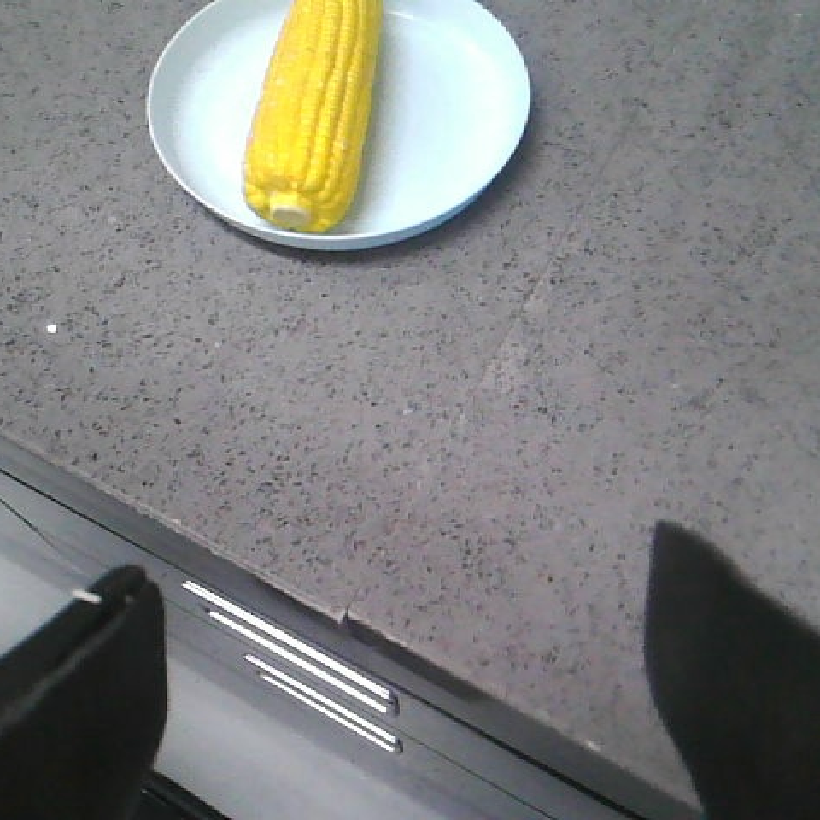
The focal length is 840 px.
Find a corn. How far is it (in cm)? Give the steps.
Position in the image: (303, 158)
Edges: (261, 102), (368, 120)
Size in pixels = sqrt((368 - 261)^2 + (120 - 102)^2) = 109 px
Real size ≈ 4.8 cm
Distance from the camera = focal length * real size / size in pixels = 840 * 4.8 / 109 = 37.0 cm
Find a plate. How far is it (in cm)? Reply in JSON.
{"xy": [451, 94], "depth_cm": 43.2}
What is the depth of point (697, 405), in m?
0.35
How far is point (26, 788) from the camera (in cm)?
7.8
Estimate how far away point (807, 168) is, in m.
0.41
